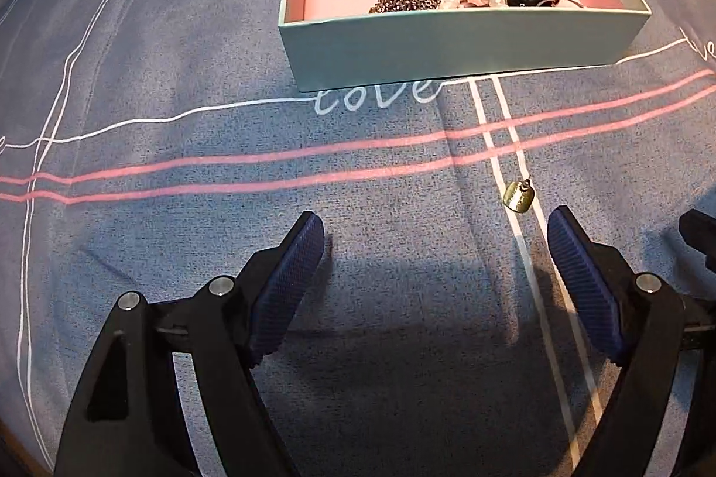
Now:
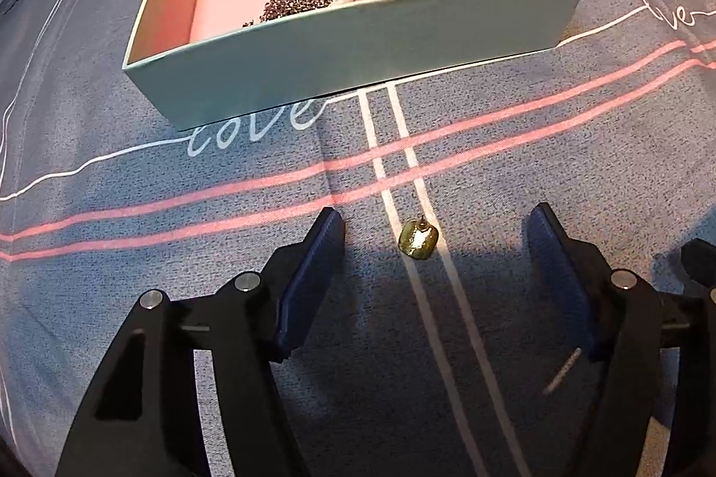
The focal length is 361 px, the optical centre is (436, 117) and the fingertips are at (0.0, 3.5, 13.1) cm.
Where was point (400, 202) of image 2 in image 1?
[505, 167]
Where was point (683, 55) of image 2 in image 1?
[711, 81]
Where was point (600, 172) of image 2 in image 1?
[647, 162]
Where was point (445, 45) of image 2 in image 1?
[536, 52]
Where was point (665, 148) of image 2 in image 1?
[694, 150]
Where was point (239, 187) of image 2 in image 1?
[369, 144]
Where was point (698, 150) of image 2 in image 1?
out of view
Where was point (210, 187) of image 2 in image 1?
[340, 142]
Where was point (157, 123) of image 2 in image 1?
[278, 83]
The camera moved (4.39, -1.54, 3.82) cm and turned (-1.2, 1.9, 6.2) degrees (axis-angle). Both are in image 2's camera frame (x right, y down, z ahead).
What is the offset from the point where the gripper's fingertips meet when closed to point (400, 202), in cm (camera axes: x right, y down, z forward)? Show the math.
In image 1: (505, 167)
Lens distortion: small
With the camera's turn undone = (505, 167) rotated by (1.2, -1.9, -6.2) degrees = (497, 152)
Parallax in x = 497 - 400 = 97 px
Pixels from centre = 497 - 436 = 61 px
Depth = (focal length * move right - pixels from centre * move ahead) / parallax = (361 * 4.39 - 61 * 3.82) / 97 = (1584.79 - 233.02) / 97 = 1351.77 / 97 = 13.9 cm
Right of the camera = (x - centre x) * depth / focal length = (400 - 436) * 13.9 / 361 = -1.4 cm
Down from the camera = (y - centre y) * depth / focal length = (202 - 117) * 13.9 / 361 = 3.3 cm
From the fingertips = (right, down, depth) - fingertips = (-1.4, 3.3, 13.9) - (0.0, 3.5, 13.1) = (-1.4, -0.2, 0.8) cm
If I closed now, would that point be between the fingertips? maybe
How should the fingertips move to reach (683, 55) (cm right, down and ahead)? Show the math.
In image 1: (711, 81)
Lens distortion: too large to triangulate
Estimated depth ≈ 16.6 cm
Right of the camera ≈ 13.9 cm
Down from the camera ≈ -3.5 cm
From the fingertips = (right, down, depth) - fingertips = (13.9, -3.5, 16.6) - (0.0, 3.5, 13.1) = (13.9, -7.0, 3.5) cm
If I closed now, would that point be between the fingertips? no
